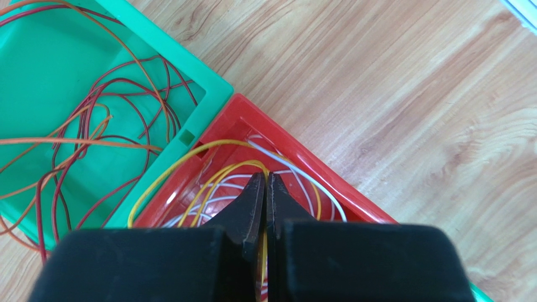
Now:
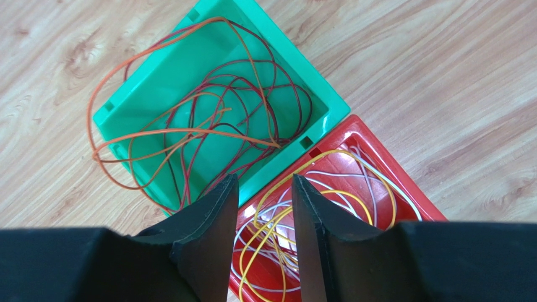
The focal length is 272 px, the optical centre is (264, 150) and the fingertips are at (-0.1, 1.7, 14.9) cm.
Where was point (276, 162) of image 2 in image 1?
[155, 167]
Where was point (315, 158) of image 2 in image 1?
[200, 154]
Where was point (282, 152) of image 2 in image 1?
[161, 154]
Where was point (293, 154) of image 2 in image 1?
[173, 155]
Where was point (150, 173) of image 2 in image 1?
[21, 210]
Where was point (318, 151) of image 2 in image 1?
[203, 146]
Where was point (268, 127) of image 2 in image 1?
[167, 132]
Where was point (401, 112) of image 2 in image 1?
[318, 92]
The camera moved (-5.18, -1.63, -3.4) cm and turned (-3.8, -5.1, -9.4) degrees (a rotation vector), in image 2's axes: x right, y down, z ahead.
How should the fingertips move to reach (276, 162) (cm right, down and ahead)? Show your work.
Match in image 1: (155, 167)
Lens distortion: small
Without the rotation = (155, 167) rotated by (3.8, 5.1, 9.4) degrees = (182, 133)
Parallax in x = 182 - 276 = -94 px
Pixels from centre = 182 - 264 = -82 px
Depth = (focal length × move right - pixels from centre × move ahead) / parallax = (272 × (-5.18) - (-82) × (-3.4)) / (-94) = (-1408.96 - 278.8) / (-94) = -1687.76 / (-94) = 18.0 cm
Right of the camera = (x - centre x) × depth / focal length = (276 - 264) × 18.0 / 272 = 0.8 cm
Down from the camera = (y - centre y) × depth / focal length = (162 - 150) × 18.0 / 272 = 0.8 cm
From the fingertips = (right, down, depth) - fingertips = (0.8, 0.8, 18.0) - (-0.1, 1.7, 14.9) = (0.9, -0.9, 3.1) cm
Would the fingertips close on that exact spot? no
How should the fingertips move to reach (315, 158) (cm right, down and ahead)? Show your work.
Match in image 1: (200, 154)
Lens distortion: small
Without the rotation = (200, 154) rotated by (3.8, 5.1, 9.4) degrees = (227, 128)
Parallax in x = 227 - 315 = -88 px
Pixels from centre = 227 - 264 = -37 px
Depth = (focal length × move right - pixels from centre × move ahead) / parallax = (272 × (-5.18) - (-37) × (-3.4)) / (-88) = (-1408.96 - 125.8) / (-88) = -1534.76 / (-88) = 17.4 cm
Right of the camera = (x - centre x) × depth / focal length = (315 - 264) × 17.4 / 272 = 3.3 cm
Down from the camera = (y - centre y) × depth / focal length = (158 - 150) × 17.4 / 272 = 0.5 cm
From the fingertips = (right, down, depth) - fingertips = (3.3, 0.5, 17.4) - (-0.1, 1.7, 14.9) = (3.4, -1.2, 2.5) cm
Would the fingertips close on that exact spot? no
